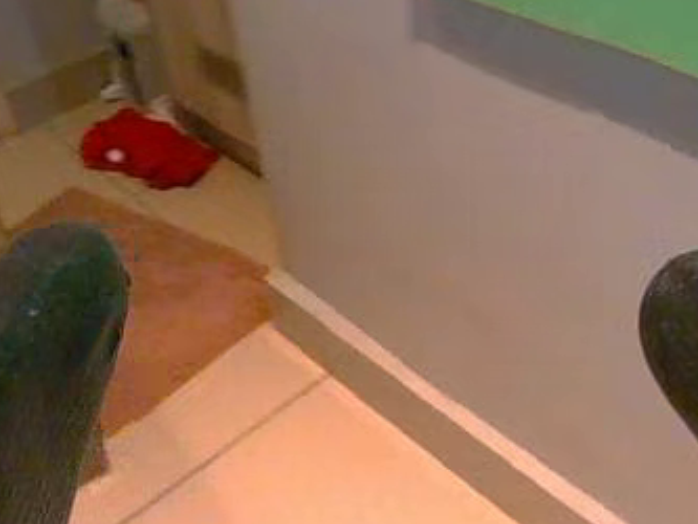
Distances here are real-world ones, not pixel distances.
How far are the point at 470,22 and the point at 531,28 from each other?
0.06m

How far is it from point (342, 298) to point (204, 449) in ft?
0.77

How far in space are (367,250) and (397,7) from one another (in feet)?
1.00

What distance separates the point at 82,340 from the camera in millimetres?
86

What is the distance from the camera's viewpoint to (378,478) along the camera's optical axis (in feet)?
3.07

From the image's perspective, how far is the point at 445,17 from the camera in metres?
0.61

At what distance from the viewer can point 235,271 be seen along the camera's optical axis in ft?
3.94

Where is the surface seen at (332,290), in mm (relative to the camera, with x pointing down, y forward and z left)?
(32, 995, 21)

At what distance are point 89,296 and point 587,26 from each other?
1.555 ft

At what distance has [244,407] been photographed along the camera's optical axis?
101.6cm

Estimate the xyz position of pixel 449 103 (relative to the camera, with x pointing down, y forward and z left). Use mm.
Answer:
(-125, 661, -78)

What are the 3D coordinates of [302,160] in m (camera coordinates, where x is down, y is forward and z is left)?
(-0.110, 0.900, 0.051)

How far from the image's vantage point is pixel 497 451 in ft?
2.82

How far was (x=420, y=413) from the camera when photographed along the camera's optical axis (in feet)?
3.08

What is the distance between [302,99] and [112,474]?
1.571 ft

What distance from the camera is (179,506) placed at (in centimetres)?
93.1

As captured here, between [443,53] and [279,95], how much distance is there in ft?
0.91

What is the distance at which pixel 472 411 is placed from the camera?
0.89m
